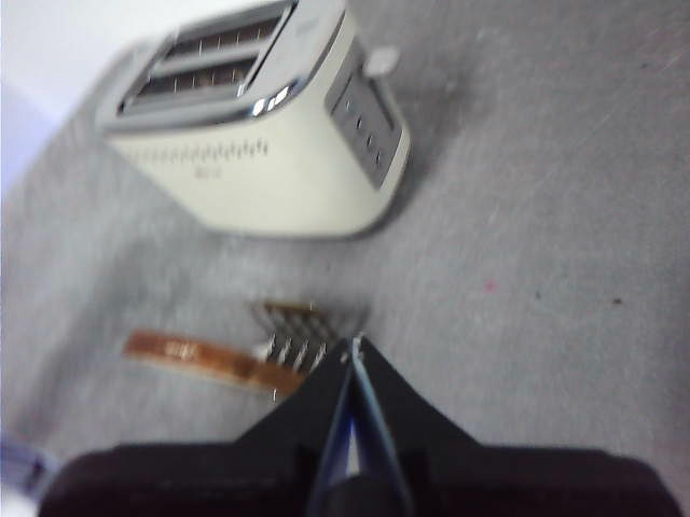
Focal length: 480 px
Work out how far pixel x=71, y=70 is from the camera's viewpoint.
It's 100.1 centimetres away.
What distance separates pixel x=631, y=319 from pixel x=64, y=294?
Around 63.4 centimetres.
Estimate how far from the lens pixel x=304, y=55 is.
It's 34.7 centimetres away.
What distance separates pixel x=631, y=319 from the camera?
I'd estimate 33.5 centimetres.
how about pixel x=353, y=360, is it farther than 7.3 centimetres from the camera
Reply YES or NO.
YES
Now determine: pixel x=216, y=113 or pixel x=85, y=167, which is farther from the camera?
Pixel x=85, y=167 lies farther out.
